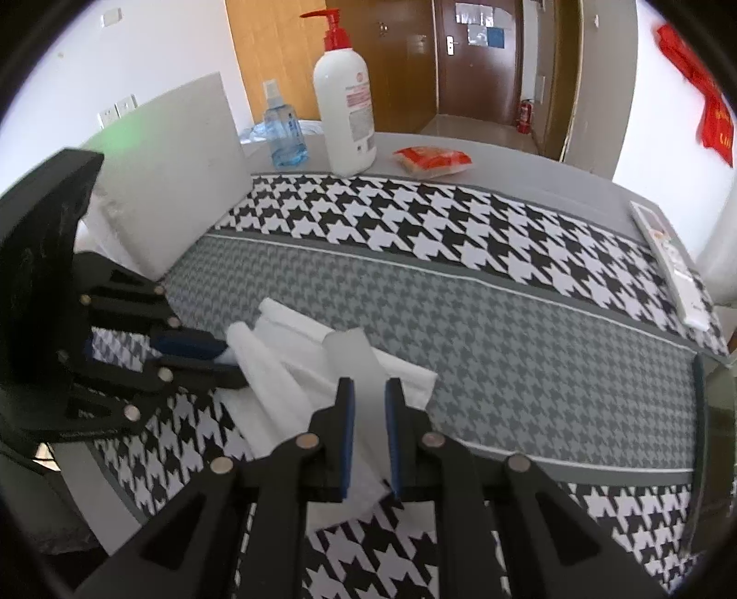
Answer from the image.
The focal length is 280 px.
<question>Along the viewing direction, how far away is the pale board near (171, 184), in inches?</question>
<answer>7.7</answer>
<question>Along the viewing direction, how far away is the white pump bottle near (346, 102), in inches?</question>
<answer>8.6</answer>
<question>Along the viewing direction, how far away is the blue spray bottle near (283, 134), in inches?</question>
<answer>11.7</answer>
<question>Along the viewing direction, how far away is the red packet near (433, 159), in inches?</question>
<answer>9.9</answer>
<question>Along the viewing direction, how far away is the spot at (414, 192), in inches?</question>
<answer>10.0</answer>
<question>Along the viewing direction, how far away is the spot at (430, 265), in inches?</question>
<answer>7.5</answer>
